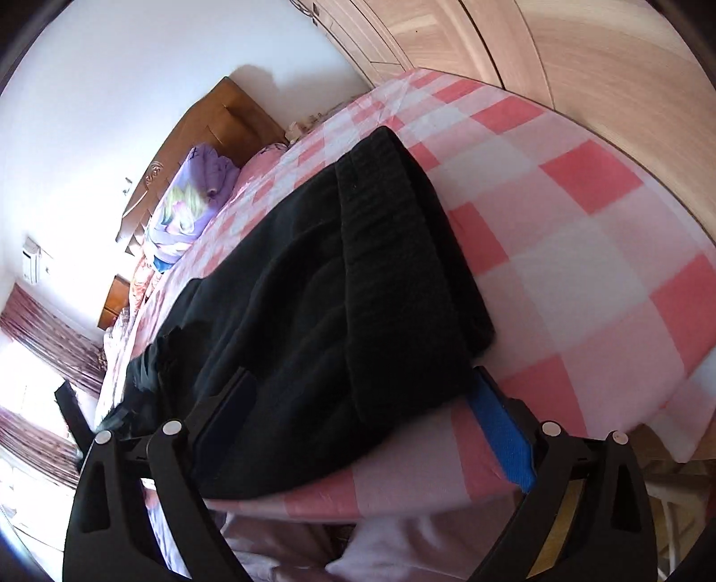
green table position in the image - Green table not visible
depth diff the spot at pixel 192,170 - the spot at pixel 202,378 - 0.877 m
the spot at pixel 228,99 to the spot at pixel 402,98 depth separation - 0.877 m
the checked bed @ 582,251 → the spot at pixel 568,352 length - 0.052 m
